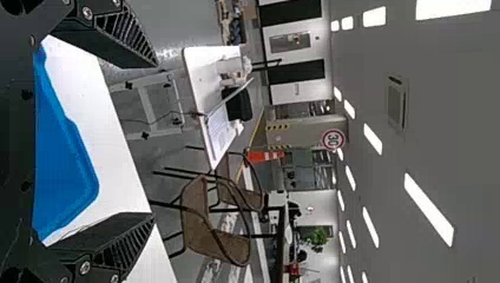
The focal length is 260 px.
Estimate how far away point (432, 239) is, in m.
3.45
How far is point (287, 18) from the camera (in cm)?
864.9
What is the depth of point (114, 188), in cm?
53.0
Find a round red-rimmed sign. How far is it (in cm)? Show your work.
Pixel: (334, 137)
Endpoints: (321, 140), (344, 140)
Size in the image = 344 − 321 = 23 px
True size ≈ 46.1 cm
Distance from the camera = focal length × true size ÷ size in the image = 260 × 46.1 ÷ 23 = 521.1 cm
